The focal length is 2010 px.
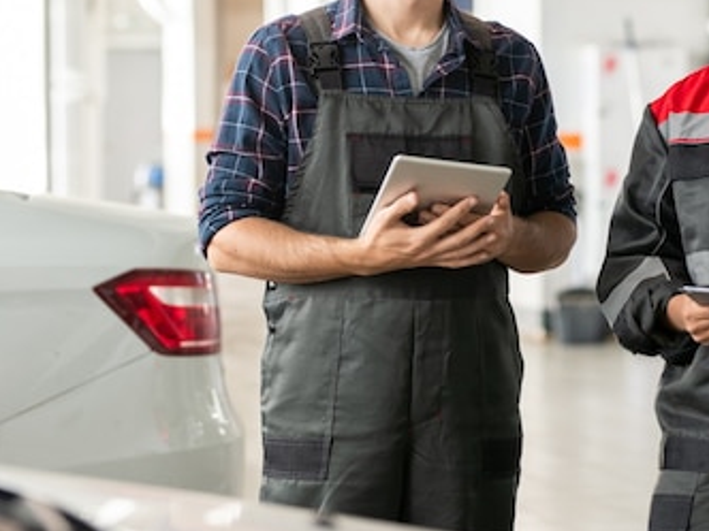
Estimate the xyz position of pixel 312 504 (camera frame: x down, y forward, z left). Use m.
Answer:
(0.38, 3.25, 0.07)

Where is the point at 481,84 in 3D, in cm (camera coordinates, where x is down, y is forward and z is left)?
(-31, 340, -21)

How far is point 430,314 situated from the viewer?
3.24 metres

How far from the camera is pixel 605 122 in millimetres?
13755

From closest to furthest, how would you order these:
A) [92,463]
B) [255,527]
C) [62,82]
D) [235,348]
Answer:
[255,527] < [92,463] < [235,348] < [62,82]

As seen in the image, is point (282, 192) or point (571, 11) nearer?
point (282, 192)

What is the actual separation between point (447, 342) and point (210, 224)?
0.45 m

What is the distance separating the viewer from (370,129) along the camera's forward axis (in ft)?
10.8

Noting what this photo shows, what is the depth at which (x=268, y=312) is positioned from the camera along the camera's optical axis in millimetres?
3337

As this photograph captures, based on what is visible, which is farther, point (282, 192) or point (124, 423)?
point (124, 423)

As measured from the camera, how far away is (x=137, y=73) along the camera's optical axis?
3125cm

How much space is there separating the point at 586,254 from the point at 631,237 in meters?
10.9

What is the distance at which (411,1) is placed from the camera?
3376mm

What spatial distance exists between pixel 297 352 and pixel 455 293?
0.90 ft

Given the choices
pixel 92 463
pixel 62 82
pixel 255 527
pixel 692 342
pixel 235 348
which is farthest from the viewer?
pixel 62 82

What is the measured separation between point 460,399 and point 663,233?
0.42m

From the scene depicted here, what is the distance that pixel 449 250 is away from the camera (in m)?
3.15

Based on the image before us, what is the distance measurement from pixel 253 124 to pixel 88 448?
1.24 meters

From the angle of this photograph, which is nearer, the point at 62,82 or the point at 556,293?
the point at 556,293

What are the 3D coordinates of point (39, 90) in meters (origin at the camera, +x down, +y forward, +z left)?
(-2.49, 28.82, 4.47)

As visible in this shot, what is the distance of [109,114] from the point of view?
103ft

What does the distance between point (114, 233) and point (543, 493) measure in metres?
3.53

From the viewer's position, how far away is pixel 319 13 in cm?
342
